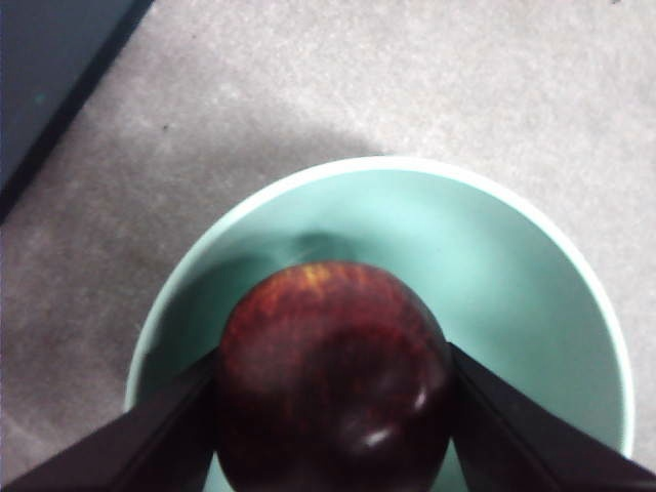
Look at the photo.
Along the viewing direction, how far away is the teal bowl at (513,247) (metres)? Digits only.
0.128
From this vantage point, how far off is point (468,117) (metres)? Digits only.
0.175
Looking at this photo, what's the depth of the plum at (334,388) (metres)? Digits only.
0.092
Give me the depth of point (459,241). (in metres) Digits only.
0.140
Distance of point (117,21) from the lens (metres)? Digits only.
0.160
